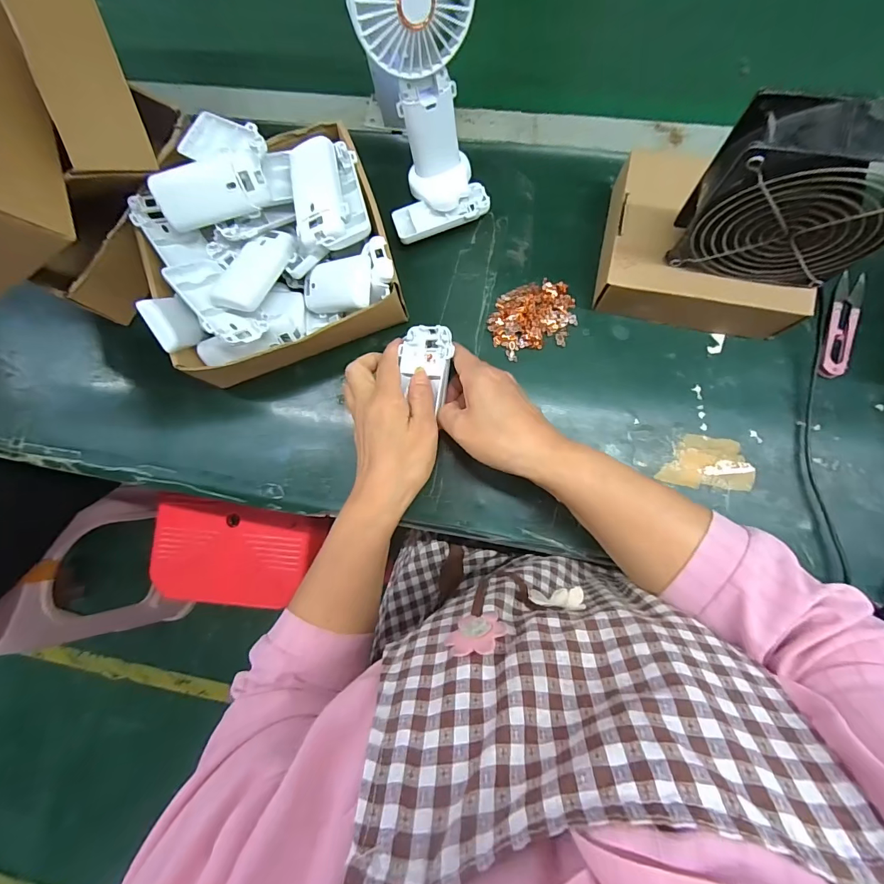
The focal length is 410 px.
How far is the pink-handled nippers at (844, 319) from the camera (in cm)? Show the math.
Opposite edges: (848, 272), (823, 378)
Real span ≈ 9.7 cm
Span in pixels = √((848 - 823)² + (378 - 272)²) = 109 px
Distance from the camera = focal length × real span / span in pixels = 410 × 9.7 / 109 = 36.5 cm
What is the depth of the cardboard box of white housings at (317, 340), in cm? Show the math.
Opposite edges: (150, 295), (379, 209)
Real span ≈ 23.0 cm
Span in pixels = √((379 - 150)² + (295 - 209)²) = 245 px
Distance from the camera = focal length × real span / span in pixels = 410 × 23.0 / 245 = 38.5 cm
